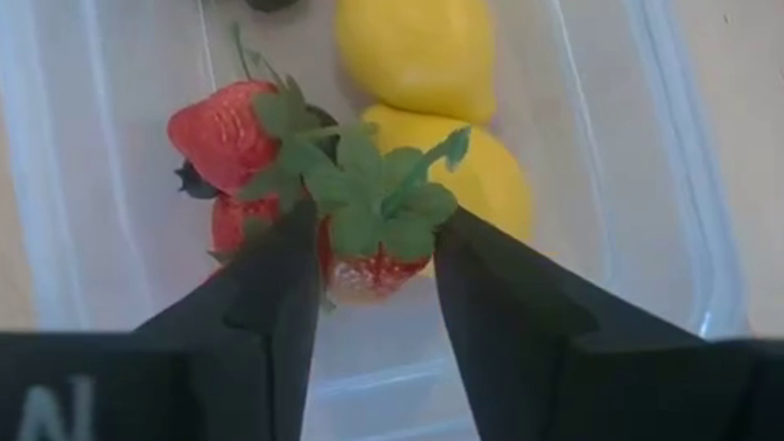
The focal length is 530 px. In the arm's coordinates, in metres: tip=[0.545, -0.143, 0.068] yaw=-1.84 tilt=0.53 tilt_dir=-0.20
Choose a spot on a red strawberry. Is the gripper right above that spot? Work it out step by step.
Red strawberry: at (369, 265)
Spot straight below the gripper: (376, 238)
Offset right in the image ≈ -0.002 m
Offset up in the image ≈ -0.005 m
Image right, in the arm's axes = (cos(yaw), sin(yaw)) = (cos(-1.84), sin(-1.84)) = (-0.266, -0.964)
Image up, in the arm's axes = (-sin(yaw), cos(yaw)) = (0.964, -0.266)
Move = offset right × image right + offset up × image up = -0.002 × (-0.266, -0.964) + (-0.005) × (0.964, -0.266) = (-0.004, 0.003) m
Goal = tip + move = (0.545, -0.143) + (-0.004, 0.003) = (0.541, -0.140) m
Length of the move = √((-0.004)² + 0.003²) = 0.005 m
Lined up (within 0.02 m)? 0.005 < 0.02, so yes
